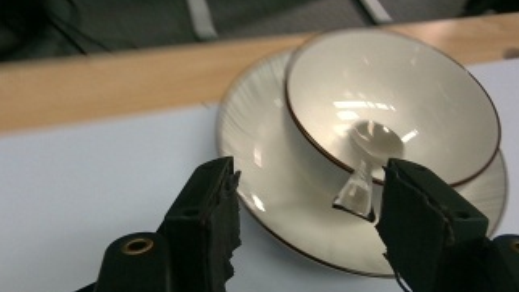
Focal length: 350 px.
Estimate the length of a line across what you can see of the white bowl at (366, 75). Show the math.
Actual size ≈ 11.1 cm
Edge pixels: (287, 90), (497, 117)
Size in the image = sqrt((497 - 287)^2 + (117 - 90)^2) = 212 px
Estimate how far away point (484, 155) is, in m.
0.170
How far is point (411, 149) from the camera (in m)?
0.215
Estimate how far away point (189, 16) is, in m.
1.349
